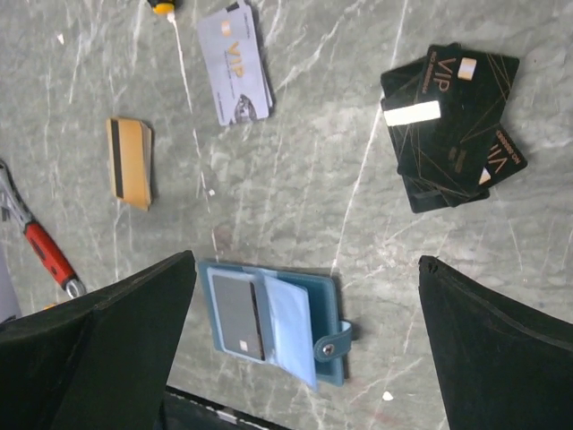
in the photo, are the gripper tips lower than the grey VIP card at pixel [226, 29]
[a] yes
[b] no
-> [a]
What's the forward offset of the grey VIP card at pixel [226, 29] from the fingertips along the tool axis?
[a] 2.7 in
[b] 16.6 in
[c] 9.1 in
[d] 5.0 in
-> [c]
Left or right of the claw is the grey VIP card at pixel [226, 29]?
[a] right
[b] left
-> [b]
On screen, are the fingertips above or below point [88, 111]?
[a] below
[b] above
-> [a]
